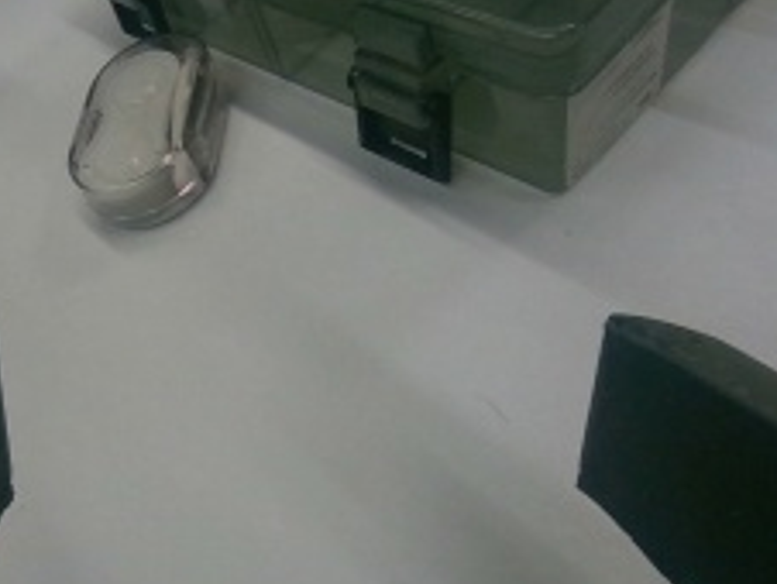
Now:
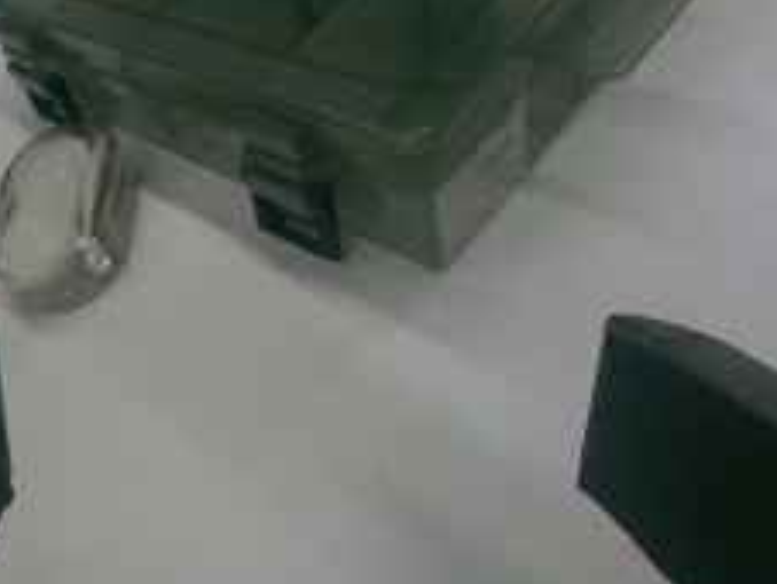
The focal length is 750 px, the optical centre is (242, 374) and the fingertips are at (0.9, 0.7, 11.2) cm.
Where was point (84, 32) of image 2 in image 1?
out of view
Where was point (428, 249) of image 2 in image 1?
[549, 169]
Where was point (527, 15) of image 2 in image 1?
out of view
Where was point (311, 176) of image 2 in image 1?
[428, 84]
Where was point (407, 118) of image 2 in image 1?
[548, 12]
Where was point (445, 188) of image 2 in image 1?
[580, 97]
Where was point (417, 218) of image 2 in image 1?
[542, 132]
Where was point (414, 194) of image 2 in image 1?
[545, 102]
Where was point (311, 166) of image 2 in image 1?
[430, 72]
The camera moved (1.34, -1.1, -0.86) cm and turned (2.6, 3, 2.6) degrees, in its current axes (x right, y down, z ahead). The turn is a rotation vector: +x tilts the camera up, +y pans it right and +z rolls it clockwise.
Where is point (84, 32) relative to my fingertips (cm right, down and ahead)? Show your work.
Match in image 1: out of view, so can't triangulate
Depth ~ 21.6 cm
Right of the camera = (x - centre x) * depth / focal length = (84 - 242) * 21.6 / 750 = -4.6 cm
Down from the camera = (y - centre y) * depth / focal length = (32 - 374) * 21.6 / 750 = -9.8 cm
Offset = (right, down, depth) - fingertips = (-4.6, -9.8, 21.6) - (0.9, 0.7, 11.2) = (-5.5, -10.5, 10.4) cm
Between the fingers? no
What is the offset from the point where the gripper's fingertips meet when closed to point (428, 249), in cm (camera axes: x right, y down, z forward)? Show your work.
Match in image 1: (549, 169)
Lens distortion: small
With the camera's turn undone = (549, 169) rotated by (-2.6, -3, -2.6) degrees = (492, 196)
Parallax in x = 492 - 428 = 64 px
Pixels from centre = 492 - 242 = 250 px
Depth = (focal length * move right - pixels from centre * move ahead) / parallax = (750 * 1.34 - 250 * (-0.86)) / 64 = (1005 - (-215)) / 64 = 1220 / 64 = 19.1 cm
Right of the camera = (x - centre x) * depth / focal length = (428 - 242) * 19.1 / 750 = 4.7 cm
Down from the camera = (y - centre y) * depth / focal length = (249 - 374) * 19.1 / 750 = -3.2 cm
Offset = (right, down, depth) - fingertips = (4.7, -3.2, 19.1) - (0.9, 0.7, 11.2) = (3.8, -3.9, 7.9) cm
Between the fingers? no
